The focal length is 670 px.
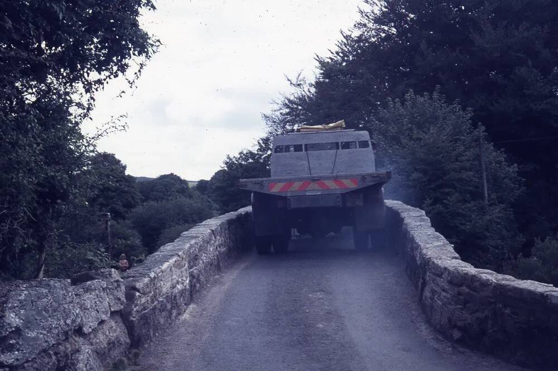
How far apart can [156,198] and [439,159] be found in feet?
156

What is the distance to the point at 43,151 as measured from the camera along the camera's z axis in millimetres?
9430

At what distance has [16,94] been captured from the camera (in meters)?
8.20

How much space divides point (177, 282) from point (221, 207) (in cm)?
2900

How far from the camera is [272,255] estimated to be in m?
14.3

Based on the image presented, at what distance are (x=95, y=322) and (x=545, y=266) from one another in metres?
16.2

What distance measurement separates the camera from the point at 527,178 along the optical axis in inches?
1175

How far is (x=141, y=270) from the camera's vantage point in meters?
7.60

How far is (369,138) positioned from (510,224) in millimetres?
10736

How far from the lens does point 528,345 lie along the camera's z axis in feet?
19.9

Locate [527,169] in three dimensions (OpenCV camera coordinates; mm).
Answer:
(10819, -681, 29031)

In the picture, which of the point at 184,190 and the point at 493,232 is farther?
the point at 184,190

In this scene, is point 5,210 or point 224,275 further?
point 224,275

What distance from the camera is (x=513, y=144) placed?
30297 millimetres

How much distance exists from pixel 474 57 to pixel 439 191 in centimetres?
1283

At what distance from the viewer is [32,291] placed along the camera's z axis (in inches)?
194

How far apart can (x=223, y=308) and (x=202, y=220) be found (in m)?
43.3

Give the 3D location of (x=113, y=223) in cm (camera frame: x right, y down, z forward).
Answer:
(-1056, 246, 4247)

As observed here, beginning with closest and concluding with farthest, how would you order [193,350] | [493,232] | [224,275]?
1. [193,350]
2. [224,275]
3. [493,232]

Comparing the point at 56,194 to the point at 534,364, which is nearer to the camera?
the point at 534,364

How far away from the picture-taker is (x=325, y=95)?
32.5 m

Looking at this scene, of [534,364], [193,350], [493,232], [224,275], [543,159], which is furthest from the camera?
[543,159]

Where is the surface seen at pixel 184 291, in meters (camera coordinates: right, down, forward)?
(-1.26, 1.41, 8.84)
